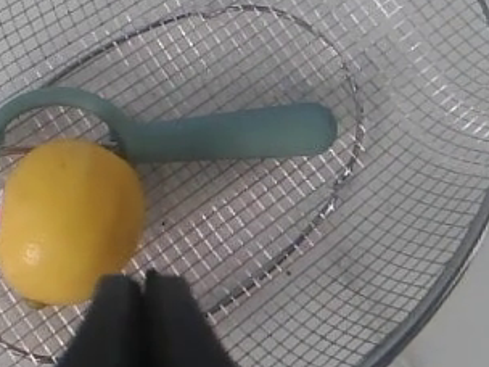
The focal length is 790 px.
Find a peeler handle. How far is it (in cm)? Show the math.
Pixel: (291, 129)
Edges: (120, 144), (337, 126)
Size in pixels = sqrt((337 - 120)**2 + (144 - 126)**2) = 218 px
Real size ~ 9.8 cm
Depth = focal length * real size / size in pixels = 790 * 9.8 / 218 = 35.5 cm
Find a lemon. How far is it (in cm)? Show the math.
Pixel: (71, 213)
Edges: (57, 304), (82, 142)
Size in pixels = sqrt((82 - 57)**2 + (304 - 142)**2) = 164 px
Real size ~ 6.3 cm
Depth = focal length * real size / size in pixels = 790 * 6.3 / 164 = 30.3 cm
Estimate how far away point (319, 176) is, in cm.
37.4
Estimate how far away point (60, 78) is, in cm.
36.1
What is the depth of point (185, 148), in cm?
34.8
